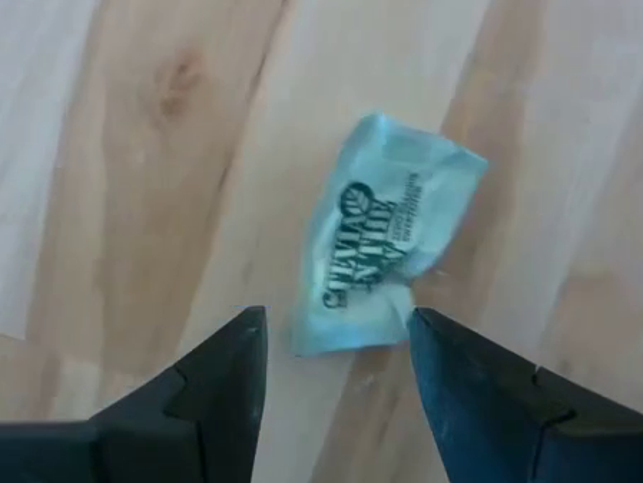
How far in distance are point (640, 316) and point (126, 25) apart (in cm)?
15.3

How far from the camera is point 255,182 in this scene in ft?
0.37

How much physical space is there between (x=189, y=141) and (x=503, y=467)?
9.1 cm

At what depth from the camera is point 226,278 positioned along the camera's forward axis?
113 mm

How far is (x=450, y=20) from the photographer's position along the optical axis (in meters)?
0.12

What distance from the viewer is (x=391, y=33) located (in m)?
0.11

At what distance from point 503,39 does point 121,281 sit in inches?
4.39

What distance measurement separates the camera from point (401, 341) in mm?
122

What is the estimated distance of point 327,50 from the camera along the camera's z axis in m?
0.11

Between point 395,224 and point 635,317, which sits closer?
point 395,224

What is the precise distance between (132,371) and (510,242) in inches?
4.02

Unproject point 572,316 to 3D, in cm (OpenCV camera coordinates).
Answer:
(6.8, 2.0, 12.8)

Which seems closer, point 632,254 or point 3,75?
point 3,75

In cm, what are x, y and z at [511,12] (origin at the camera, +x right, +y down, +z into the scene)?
(4.7, -5.7, 11.7)

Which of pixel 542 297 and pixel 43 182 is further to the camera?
pixel 542 297

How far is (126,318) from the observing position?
0.11m

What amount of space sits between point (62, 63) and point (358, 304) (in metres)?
0.09

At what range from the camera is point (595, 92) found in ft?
0.40

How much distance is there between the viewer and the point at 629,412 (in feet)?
0.21

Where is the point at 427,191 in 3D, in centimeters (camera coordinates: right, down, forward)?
(2.4, -1.1, 10.7)

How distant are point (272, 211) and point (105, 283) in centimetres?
4.4
